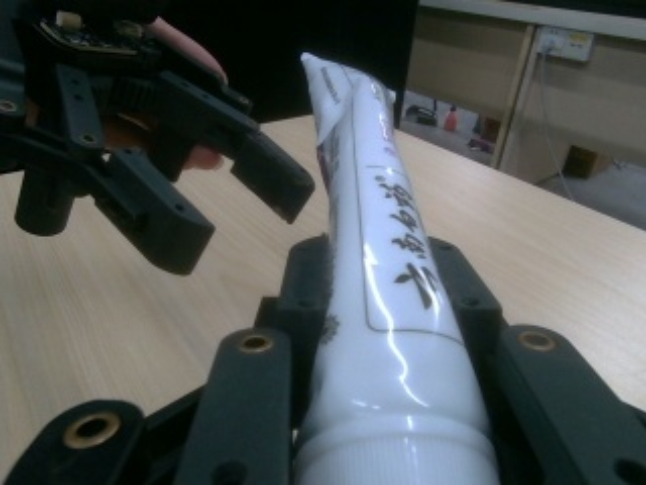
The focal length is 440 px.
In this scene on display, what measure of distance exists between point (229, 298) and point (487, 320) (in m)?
0.251

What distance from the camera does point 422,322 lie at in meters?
0.069

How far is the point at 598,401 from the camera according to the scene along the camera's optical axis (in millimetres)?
56

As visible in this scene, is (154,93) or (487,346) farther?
(154,93)

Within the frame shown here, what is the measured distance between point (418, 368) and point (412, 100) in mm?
3024

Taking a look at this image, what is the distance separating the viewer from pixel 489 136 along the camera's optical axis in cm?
240.9

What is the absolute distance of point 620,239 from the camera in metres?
0.392

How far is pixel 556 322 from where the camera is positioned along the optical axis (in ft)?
0.968

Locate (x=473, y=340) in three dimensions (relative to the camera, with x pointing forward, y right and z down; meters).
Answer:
(0.077, 0.027, 0.017)

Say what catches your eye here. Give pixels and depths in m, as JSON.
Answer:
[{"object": "tube", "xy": [378, 304], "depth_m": 0.071}]

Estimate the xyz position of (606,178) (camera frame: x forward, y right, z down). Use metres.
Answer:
(2.088, 1.374, -0.309)

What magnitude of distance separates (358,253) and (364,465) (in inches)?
1.47

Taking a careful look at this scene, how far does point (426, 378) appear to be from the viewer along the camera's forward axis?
61mm

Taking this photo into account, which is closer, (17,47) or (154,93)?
(17,47)

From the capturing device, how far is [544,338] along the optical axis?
0.070 metres

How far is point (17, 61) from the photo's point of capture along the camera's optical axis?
0.141 metres

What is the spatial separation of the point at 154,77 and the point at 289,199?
0.079 m

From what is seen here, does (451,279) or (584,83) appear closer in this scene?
(451,279)
